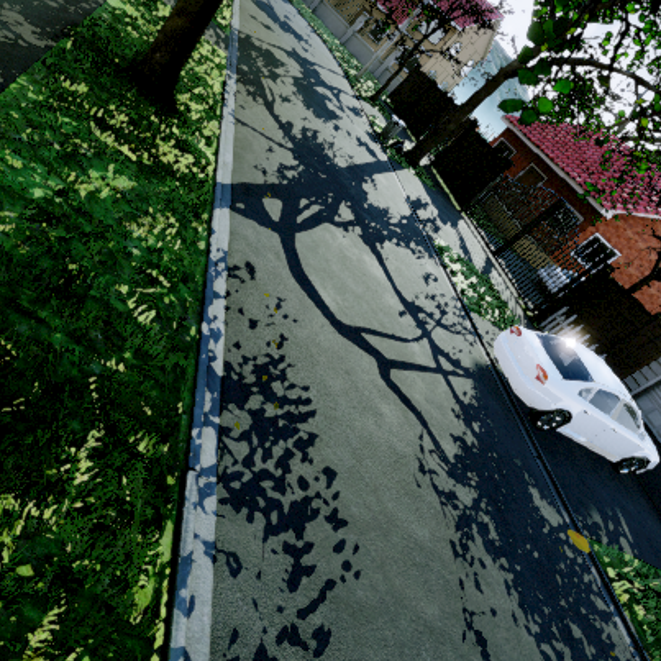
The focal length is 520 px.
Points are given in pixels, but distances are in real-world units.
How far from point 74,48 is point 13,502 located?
643 centimetres

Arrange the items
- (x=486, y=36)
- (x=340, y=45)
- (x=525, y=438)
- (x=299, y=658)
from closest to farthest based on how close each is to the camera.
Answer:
(x=299, y=658) → (x=525, y=438) → (x=340, y=45) → (x=486, y=36)

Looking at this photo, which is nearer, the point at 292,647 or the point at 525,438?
the point at 292,647

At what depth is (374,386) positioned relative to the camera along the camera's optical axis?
283 inches

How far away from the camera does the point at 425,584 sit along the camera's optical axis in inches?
217

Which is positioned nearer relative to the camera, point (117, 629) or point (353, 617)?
point (117, 629)

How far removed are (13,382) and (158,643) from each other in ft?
5.92

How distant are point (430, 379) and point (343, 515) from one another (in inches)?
152

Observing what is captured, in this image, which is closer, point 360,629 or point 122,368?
point 122,368

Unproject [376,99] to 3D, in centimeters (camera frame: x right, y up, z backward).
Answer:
(225, 1156, -2500)

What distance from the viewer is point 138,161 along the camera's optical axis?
6.11 meters

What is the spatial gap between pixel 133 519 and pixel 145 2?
35.1ft

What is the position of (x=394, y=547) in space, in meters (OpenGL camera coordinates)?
(0.57, -2.02, -5.50)

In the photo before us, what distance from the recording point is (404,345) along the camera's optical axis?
8770 millimetres

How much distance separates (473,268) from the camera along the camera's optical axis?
1580 cm

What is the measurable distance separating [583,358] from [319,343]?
6.51 meters

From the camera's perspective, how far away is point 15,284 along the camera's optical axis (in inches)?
150

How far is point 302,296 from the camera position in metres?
7.30

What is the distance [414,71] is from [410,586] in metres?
30.1

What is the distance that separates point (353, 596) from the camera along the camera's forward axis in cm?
472

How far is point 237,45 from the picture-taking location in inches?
549

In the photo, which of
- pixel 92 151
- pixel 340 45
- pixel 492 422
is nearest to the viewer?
pixel 92 151

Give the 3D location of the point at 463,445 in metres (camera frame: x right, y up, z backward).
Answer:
(1.84, -1.55, -8.04)
